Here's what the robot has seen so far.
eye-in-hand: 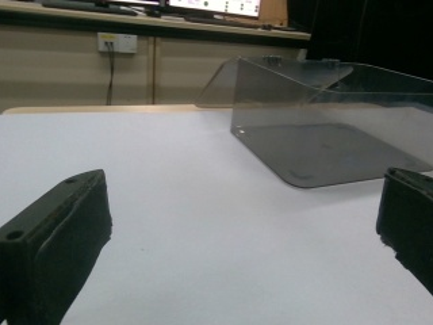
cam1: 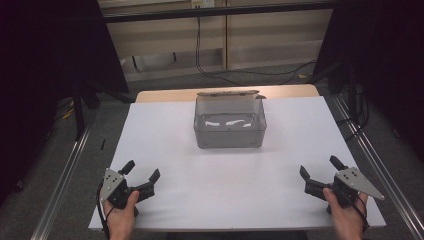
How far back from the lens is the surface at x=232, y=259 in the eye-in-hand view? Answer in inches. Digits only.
7.7
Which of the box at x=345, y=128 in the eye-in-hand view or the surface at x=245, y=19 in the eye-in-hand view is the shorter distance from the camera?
box at x=345, y=128 in the eye-in-hand view
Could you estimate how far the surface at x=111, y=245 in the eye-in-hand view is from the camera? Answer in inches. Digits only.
7.6
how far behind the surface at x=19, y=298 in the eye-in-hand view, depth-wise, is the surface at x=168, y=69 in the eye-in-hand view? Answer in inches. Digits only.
57.4
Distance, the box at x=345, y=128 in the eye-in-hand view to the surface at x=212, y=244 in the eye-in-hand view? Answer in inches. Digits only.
6.4
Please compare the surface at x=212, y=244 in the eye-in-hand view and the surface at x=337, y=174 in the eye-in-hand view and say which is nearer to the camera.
surface at x=212, y=244 in the eye-in-hand view
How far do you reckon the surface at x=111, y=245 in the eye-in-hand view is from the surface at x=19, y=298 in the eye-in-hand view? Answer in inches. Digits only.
5.5
